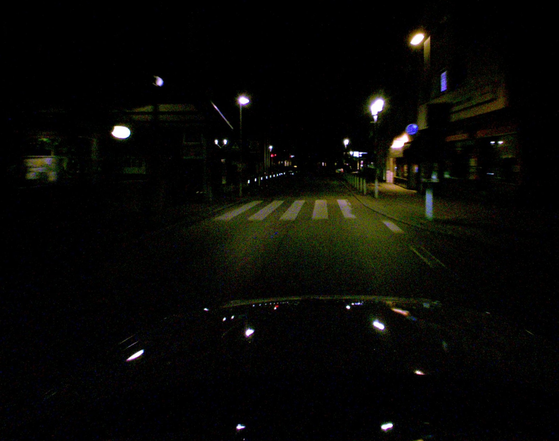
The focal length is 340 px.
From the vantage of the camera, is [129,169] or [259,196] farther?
[129,169]

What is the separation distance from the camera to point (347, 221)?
9540mm

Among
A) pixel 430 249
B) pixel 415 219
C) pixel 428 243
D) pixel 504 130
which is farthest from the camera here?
pixel 504 130

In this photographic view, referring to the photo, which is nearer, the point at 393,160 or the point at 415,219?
the point at 415,219

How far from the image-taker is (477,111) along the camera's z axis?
36.1ft

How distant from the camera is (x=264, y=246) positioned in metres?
7.01

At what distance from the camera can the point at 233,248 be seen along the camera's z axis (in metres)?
6.90

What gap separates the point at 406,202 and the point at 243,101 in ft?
32.2

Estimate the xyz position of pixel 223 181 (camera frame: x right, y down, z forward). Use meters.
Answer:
(-3.16, -2.18, 19.74)

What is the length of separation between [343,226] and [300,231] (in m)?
1.18

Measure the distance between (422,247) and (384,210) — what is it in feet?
17.0

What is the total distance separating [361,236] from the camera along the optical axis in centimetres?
756

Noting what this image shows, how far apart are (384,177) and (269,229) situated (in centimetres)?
2774

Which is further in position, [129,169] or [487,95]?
[129,169]

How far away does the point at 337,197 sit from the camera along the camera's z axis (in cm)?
1759

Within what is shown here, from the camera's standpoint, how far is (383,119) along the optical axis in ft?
114

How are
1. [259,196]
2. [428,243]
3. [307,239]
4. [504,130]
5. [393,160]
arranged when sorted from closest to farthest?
[428,243]
[307,239]
[504,130]
[259,196]
[393,160]

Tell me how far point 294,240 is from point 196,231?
2.85 m

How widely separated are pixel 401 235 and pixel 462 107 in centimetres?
765

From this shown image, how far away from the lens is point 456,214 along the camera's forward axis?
9.82m

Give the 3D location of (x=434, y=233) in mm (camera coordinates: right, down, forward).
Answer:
(3447, 325, 7381)

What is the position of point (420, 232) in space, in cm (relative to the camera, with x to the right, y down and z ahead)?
(323, 30, 763)

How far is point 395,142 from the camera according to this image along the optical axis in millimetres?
25862
